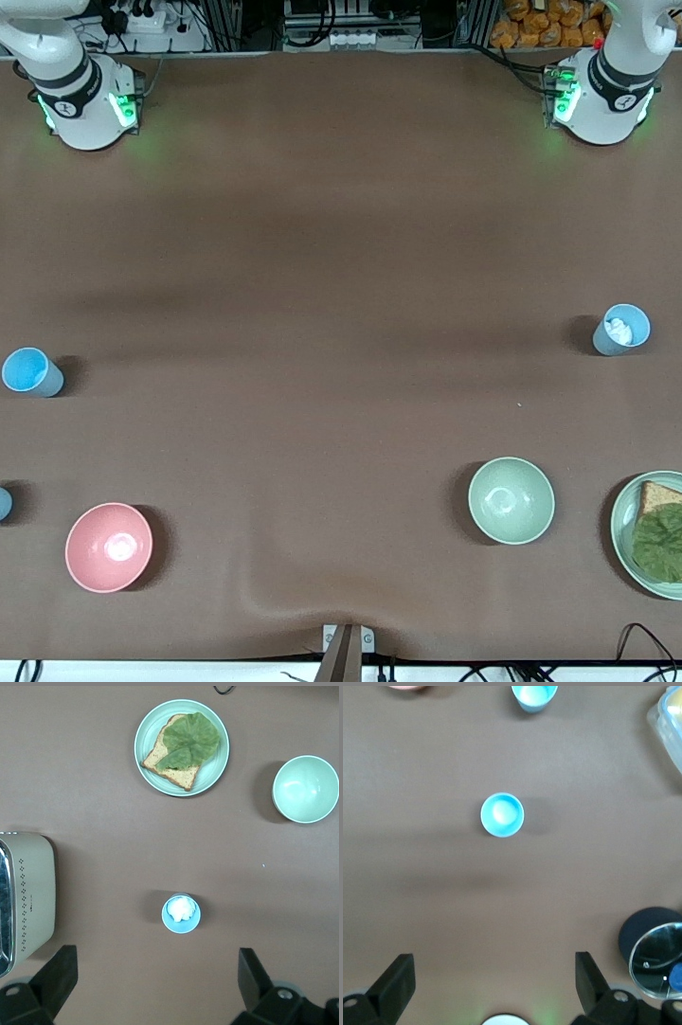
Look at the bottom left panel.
The TCP must translate sideways to align with the grey-blue cup located at (181, 914), by 0.022m right.
Ignoring sideways offset, the grey-blue cup located at (181, 914) is ahead of the fingertips along the gripper's pointing direction by 0.418m.
